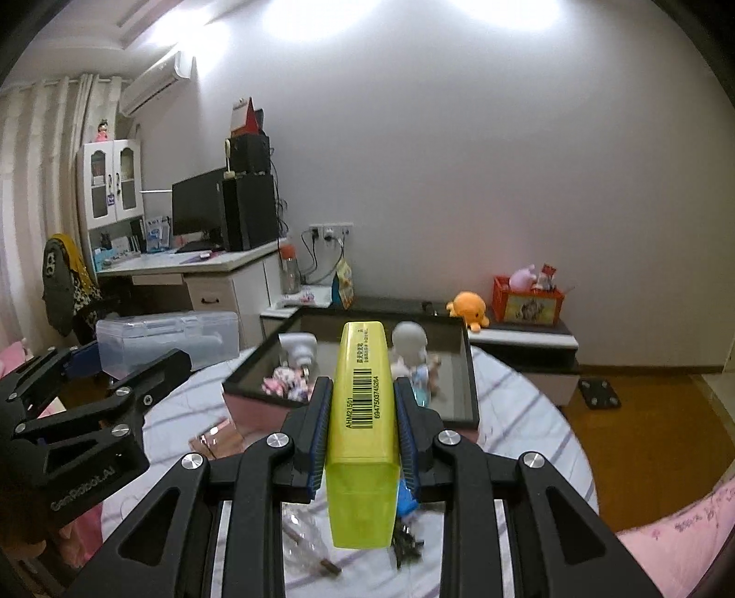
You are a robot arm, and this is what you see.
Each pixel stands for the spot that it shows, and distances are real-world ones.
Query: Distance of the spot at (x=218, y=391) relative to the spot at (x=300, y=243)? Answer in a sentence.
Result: The distance is about 1.27 m.
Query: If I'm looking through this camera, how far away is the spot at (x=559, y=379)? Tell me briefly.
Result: Depth: 1.03 m.
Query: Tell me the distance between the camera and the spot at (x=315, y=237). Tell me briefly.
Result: 1.50 m.
